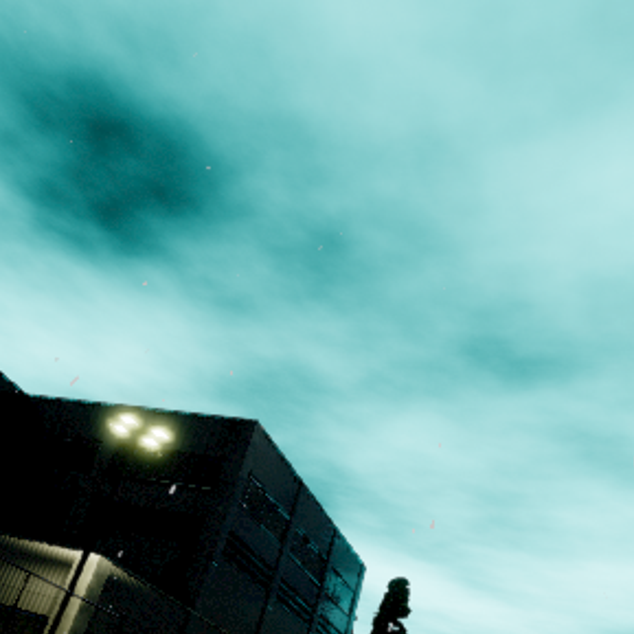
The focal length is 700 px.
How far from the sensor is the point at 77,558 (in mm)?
25874

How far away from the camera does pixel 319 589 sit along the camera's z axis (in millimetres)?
46788

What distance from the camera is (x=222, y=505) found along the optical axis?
34.6 m

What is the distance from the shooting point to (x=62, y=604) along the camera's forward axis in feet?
76.4

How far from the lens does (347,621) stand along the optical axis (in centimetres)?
5270

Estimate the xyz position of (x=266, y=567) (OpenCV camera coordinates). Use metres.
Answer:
(-2.89, 14.54, 39.28)

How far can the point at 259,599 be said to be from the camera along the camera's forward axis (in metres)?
38.7

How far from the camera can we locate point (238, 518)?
35.9 meters

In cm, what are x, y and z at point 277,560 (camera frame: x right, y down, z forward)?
(-233, 1458, 4044)

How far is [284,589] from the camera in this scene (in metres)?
41.6

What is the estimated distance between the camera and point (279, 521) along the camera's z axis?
134ft
